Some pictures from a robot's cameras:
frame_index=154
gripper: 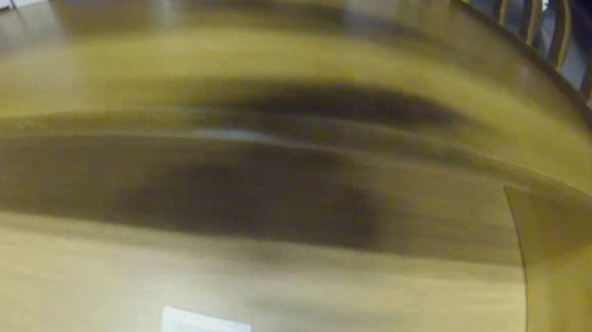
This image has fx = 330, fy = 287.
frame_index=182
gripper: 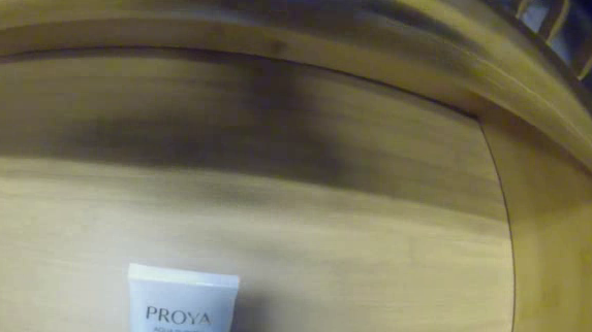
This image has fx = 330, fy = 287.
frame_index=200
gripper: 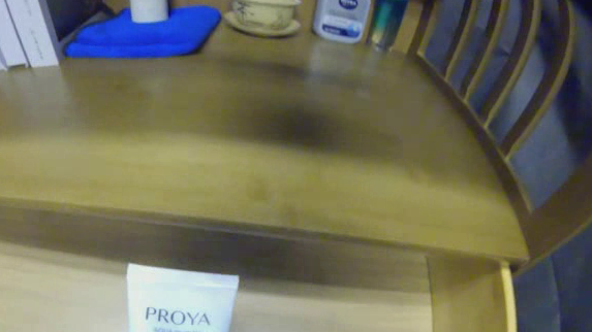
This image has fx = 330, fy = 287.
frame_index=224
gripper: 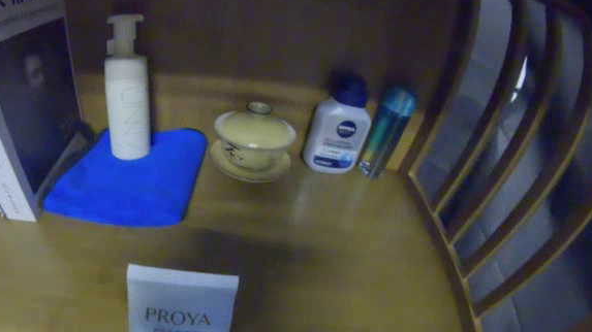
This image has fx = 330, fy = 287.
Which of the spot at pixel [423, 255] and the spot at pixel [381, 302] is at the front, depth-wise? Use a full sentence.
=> The spot at pixel [423, 255] and the spot at pixel [381, 302] differ in depth, and the closer of them is the spot at pixel [381, 302].
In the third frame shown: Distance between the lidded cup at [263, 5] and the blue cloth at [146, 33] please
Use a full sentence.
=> A string stretched from the lidded cup at [263, 5] to the blue cloth at [146, 33] would measure 5.1 inches.
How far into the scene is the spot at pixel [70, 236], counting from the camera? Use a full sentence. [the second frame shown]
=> Measured from the camera, the spot at pixel [70, 236] is 5.3 inches away.
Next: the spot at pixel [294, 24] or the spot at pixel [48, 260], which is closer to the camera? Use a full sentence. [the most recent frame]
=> Of the spot at pixel [48, 260] and the spot at pixel [294, 24], the one nearer the lens is the spot at pixel [48, 260].
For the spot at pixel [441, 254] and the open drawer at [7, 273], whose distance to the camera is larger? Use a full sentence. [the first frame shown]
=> Depth comparison of the spot at pixel [441, 254] and the open drawer at [7, 273]: the farther is the spot at pixel [441, 254].
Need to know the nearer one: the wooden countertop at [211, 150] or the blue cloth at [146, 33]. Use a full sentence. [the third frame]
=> Between the wooden countertop at [211, 150] and the blue cloth at [146, 33], the one more in the foreground is the wooden countertop.
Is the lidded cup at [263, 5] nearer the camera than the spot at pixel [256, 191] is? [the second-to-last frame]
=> nope
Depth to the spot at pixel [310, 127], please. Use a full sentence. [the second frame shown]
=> The estimated depth of the spot at pixel [310, 127] from the camera is 8.5 inches.
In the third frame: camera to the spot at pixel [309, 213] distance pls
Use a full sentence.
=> The distance from the camera to the spot at pixel [309, 213] is 6.6 inches.
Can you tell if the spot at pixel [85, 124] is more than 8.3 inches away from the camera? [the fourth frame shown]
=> yep
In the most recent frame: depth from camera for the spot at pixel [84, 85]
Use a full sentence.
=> The distance between the lens and the spot at pixel [84, 85] is 11.4 inches.
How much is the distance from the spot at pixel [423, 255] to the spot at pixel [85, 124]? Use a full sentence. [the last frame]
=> The straight-line distance between the spot at pixel [423, 255] and the spot at pixel [85, 124] is 15.1 inches.
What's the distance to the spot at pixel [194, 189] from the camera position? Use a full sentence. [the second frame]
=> From where the picture was taken, the spot at pixel [194, 189] is about 6.7 inches away.
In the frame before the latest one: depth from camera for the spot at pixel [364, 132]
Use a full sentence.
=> Looking through the camera, the spot at pixel [364, 132] is about 9.3 inches away.
